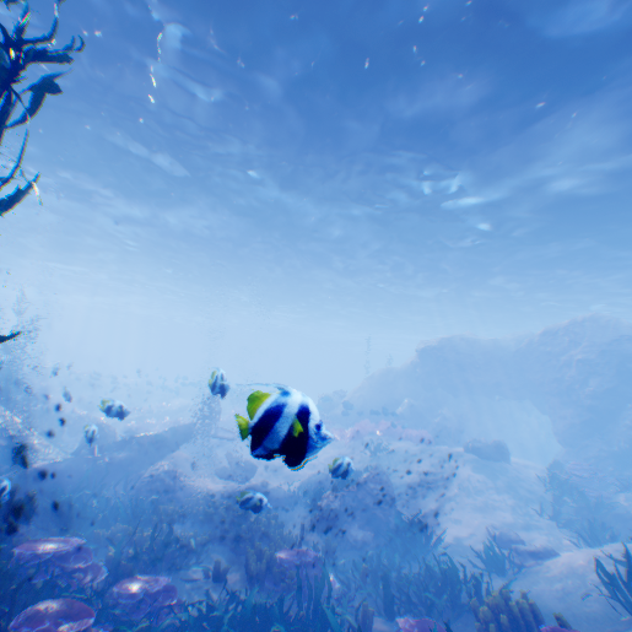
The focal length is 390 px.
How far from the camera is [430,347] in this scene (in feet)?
85.8

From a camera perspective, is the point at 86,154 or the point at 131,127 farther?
the point at 86,154

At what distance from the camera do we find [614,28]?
8.80 meters

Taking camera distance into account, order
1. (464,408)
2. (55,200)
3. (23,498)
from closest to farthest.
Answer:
(23,498) → (55,200) → (464,408)

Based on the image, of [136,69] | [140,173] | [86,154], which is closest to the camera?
[136,69]

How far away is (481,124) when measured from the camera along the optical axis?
12.0 metres

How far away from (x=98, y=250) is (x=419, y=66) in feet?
89.3

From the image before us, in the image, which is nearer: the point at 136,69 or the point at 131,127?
the point at 136,69

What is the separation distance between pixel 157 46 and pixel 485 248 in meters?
17.5

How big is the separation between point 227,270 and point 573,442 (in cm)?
2548

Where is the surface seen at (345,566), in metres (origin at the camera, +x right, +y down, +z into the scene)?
(0.77, 6.73, 10.12)

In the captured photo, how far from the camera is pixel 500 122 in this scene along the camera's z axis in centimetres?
1183

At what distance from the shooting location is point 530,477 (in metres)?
17.3

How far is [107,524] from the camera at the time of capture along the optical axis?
33.3ft

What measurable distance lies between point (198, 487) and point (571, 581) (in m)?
11.0

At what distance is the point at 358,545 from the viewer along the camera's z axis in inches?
444

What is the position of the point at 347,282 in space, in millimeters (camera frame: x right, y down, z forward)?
(2456, -2494, 31526)

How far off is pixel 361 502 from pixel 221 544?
4766 millimetres

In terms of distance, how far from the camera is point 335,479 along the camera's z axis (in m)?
17.3

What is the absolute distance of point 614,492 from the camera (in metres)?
15.5

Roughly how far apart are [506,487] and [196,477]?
12363 millimetres

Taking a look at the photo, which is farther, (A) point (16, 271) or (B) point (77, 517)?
(A) point (16, 271)

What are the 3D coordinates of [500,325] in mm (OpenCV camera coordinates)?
(19681, 1250, 43080)
